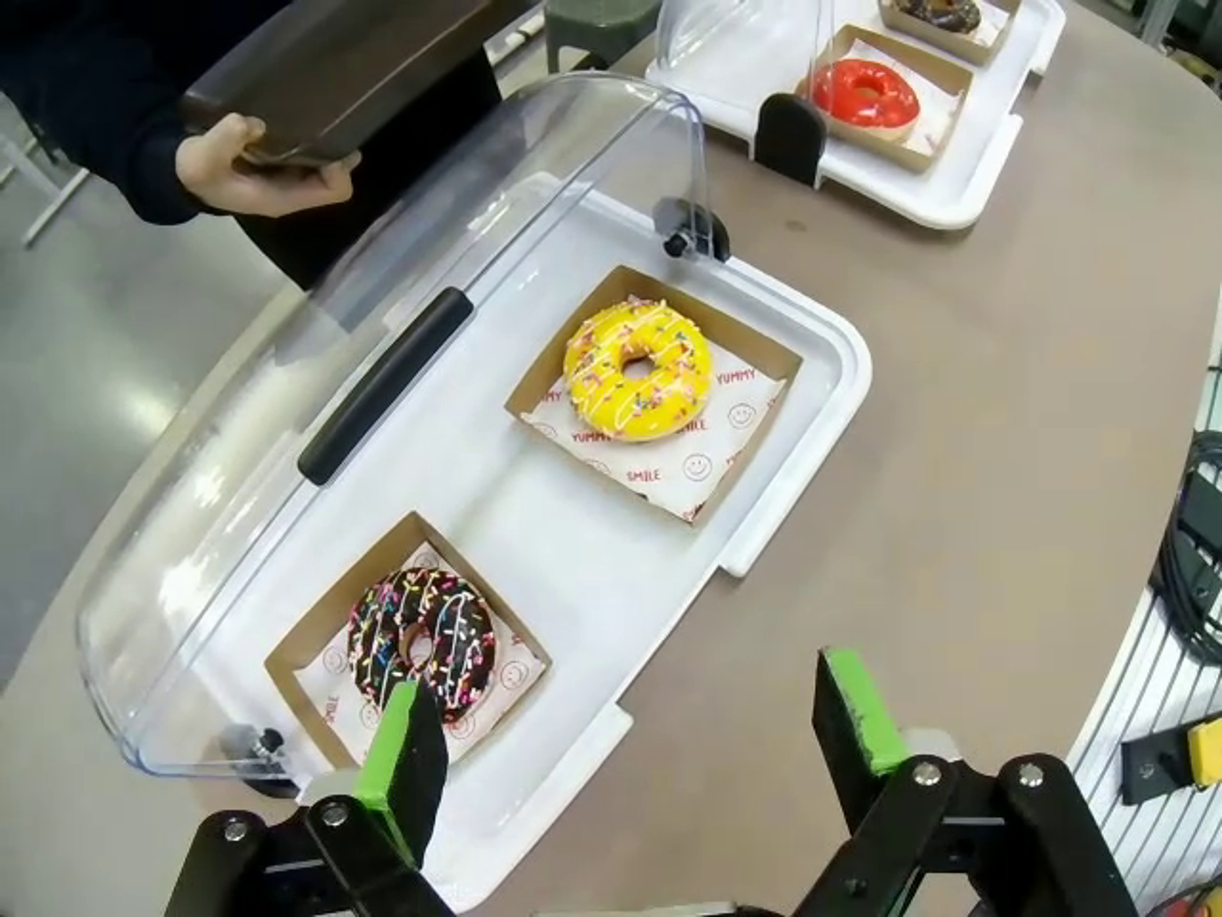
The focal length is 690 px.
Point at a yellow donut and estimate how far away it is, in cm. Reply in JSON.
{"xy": [625, 409], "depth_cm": 41.2}
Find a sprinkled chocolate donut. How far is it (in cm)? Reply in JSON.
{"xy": [434, 602], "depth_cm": 37.8}
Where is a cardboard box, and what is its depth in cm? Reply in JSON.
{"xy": [325, 619], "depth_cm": 40.5}
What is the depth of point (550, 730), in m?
0.38
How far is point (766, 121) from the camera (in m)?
0.47
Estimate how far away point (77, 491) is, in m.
1.60
